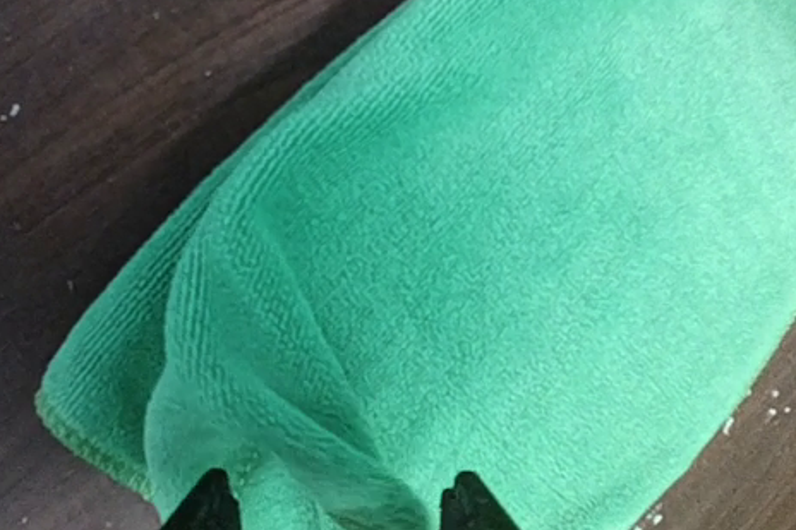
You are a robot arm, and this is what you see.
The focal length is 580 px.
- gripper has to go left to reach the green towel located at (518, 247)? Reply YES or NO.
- NO
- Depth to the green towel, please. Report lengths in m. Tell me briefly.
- Approximately 0.13 metres.
